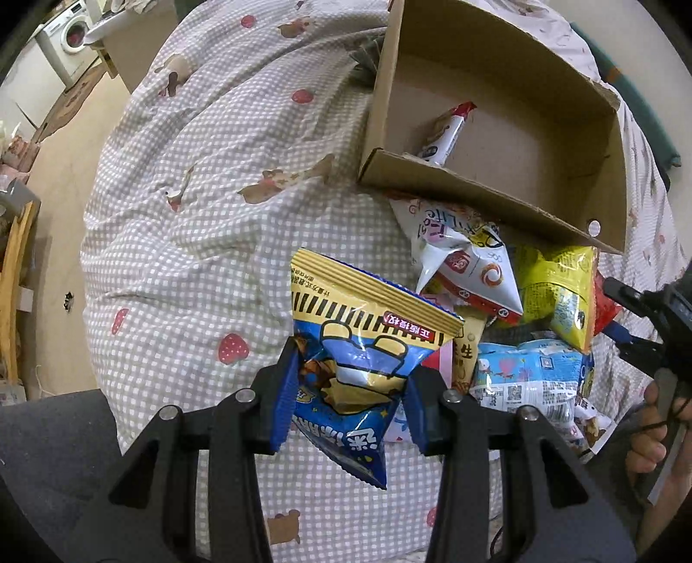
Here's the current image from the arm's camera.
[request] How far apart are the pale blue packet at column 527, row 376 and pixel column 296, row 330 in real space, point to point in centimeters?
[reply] about 14.9 cm
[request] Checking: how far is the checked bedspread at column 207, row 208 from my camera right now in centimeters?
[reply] about 19.2 cm
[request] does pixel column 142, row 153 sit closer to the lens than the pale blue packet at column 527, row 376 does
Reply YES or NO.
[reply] NO
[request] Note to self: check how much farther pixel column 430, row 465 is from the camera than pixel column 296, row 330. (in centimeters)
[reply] about 6.1 cm
